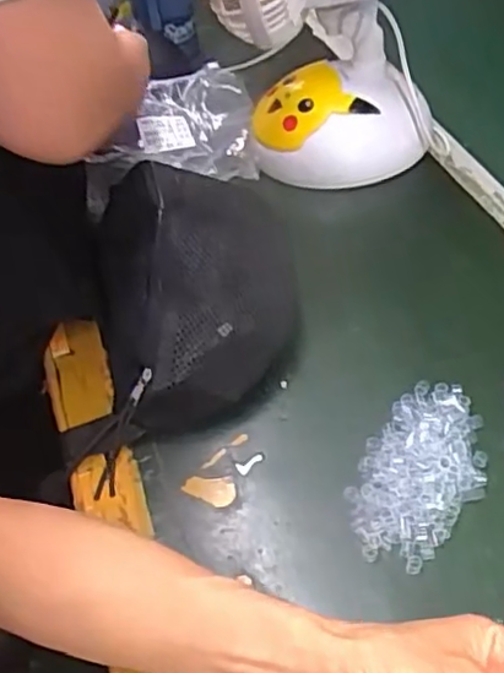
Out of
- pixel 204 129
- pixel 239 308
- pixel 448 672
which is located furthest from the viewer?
pixel 204 129

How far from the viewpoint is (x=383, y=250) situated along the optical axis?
64.5 cm

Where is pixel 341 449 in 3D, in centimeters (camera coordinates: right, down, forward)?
(6.0, 7.6, 50.1)

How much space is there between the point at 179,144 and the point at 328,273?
0.728ft

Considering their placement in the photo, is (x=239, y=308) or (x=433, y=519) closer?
(x=433, y=519)

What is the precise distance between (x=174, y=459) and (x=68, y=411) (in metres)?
0.096

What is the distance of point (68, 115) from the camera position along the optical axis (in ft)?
1.390

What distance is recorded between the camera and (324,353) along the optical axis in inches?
22.33

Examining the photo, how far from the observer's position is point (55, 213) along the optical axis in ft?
1.711

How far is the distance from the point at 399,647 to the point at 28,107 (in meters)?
0.335

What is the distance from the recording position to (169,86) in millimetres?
761

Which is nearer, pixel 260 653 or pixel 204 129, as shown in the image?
pixel 260 653

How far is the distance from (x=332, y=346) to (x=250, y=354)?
0.078m

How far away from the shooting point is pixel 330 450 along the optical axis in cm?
50.3

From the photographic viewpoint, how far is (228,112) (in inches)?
29.48

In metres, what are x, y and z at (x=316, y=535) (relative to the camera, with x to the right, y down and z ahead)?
(0.040, 0.123, 0.458)

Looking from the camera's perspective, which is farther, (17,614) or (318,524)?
(318,524)

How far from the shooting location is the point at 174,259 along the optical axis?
0.536m

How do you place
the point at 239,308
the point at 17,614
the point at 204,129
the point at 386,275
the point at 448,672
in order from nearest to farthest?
1. the point at 448,672
2. the point at 17,614
3. the point at 239,308
4. the point at 386,275
5. the point at 204,129

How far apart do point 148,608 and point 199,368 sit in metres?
0.174

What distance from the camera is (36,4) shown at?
1.226ft

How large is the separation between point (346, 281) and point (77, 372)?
0.748 feet

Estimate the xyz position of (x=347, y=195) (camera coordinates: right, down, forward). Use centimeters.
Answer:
(8.9, -13.1, 70.1)
